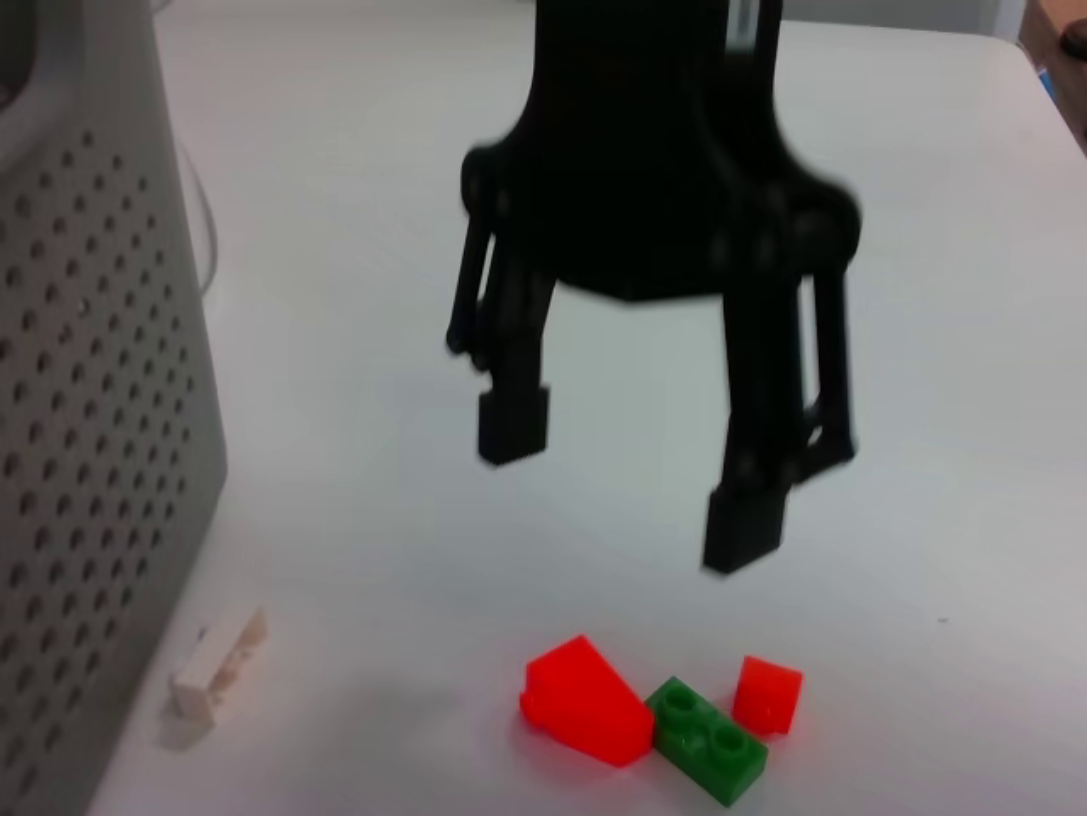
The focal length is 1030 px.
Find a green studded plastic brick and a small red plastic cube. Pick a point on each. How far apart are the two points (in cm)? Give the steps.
Green studded plastic brick: at (710, 738), depth ≈ 26.2 cm
Small red plastic cube: at (768, 694), depth ≈ 27.3 cm
Gap across the image ≈ 1.9 cm
Depth gap = 27.3 - 26.2 = 1.1 cm
Distance = √(gap across the image² + depth gap²) = √(1.9² + 1.1²) = 2.2 cm
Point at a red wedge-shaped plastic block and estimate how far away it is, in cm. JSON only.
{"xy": [586, 701], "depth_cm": 26.7}
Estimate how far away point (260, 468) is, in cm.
35.8
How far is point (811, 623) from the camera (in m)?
0.309
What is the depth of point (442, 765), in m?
0.269
